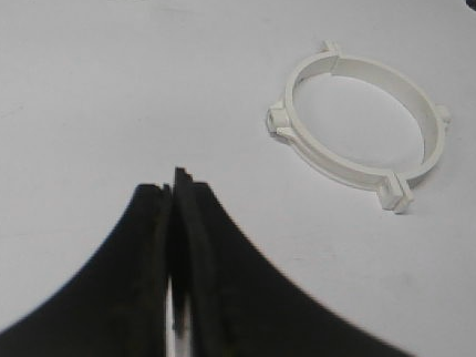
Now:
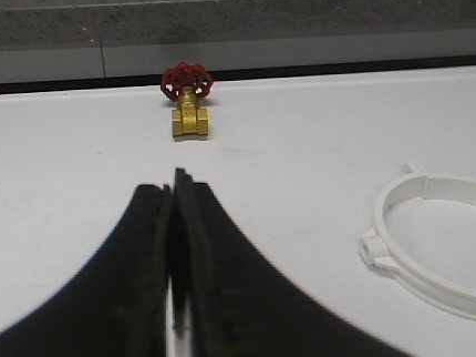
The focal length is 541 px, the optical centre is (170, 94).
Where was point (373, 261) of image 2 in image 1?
[276, 129]
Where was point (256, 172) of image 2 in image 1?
[186, 35]
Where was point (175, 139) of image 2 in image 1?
out of view
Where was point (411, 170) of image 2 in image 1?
[327, 49]
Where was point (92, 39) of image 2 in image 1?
out of view
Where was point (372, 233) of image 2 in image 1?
[280, 105]
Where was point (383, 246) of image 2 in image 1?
[286, 118]
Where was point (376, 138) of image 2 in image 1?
[305, 11]
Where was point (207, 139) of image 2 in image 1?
out of view
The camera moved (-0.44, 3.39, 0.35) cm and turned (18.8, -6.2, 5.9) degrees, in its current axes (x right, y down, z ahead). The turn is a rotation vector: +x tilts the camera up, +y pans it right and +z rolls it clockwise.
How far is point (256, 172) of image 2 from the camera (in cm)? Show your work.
Same point in image 1: (186, 35)
Lens distortion: small
With the camera's turn undone = (186, 35) rotated by (-18.8, 6.2, -5.9) degrees = (249, 210)
Shift in y = 210 - 172 = 38 px
Pixels from centre = 210 - 94 = 116 px
Depth = (focal length * move down - pixels from centre * move ahead) / shift = (541 * 3.39 - 116 * 0.35) / 38 = (1833.99 - 40.6) / 38 = 1793.39 / 38 = 47.2 cm
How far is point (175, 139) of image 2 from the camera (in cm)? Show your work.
Same point in image 1: out of view, so can't triangulate
Depth by eye ~ 51.3 cm
